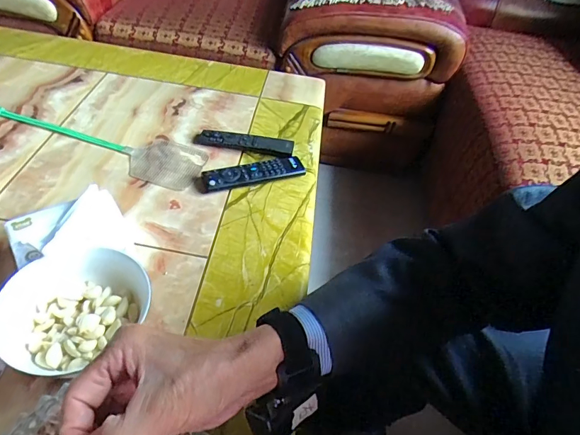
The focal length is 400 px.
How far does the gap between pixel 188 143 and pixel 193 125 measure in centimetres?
5.9

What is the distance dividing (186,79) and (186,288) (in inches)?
20.79

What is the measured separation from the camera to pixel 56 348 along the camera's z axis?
1.183 feet

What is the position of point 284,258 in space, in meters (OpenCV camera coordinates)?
(-0.008, 0.056, 0.540)

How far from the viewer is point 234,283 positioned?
500 millimetres

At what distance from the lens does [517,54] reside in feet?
4.42

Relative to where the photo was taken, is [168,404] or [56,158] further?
[56,158]

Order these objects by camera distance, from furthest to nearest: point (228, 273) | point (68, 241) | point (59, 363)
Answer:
1. point (228, 273)
2. point (68, 241)
3. point (59, 363)

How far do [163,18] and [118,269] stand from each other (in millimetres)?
1027

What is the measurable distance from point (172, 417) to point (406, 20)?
119.5 cm

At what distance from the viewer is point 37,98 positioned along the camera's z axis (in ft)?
2.34

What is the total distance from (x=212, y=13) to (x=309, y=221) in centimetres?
93.5

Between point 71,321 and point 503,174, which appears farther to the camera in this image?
point 503,174

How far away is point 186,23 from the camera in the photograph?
1188mm

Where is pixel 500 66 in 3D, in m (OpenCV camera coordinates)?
(0.647, -0.467, 1.272)

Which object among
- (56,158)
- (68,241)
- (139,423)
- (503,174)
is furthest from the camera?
(503,174)

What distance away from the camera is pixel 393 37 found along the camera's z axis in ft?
3.74

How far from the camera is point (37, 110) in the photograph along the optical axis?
2.256 feet

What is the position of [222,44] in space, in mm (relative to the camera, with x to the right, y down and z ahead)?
(-205, -515, 1181)

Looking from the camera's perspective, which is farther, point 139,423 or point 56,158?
point 56,158

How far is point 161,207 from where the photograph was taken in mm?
570

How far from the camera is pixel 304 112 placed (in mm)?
809

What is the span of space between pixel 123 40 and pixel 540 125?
116.1 cm
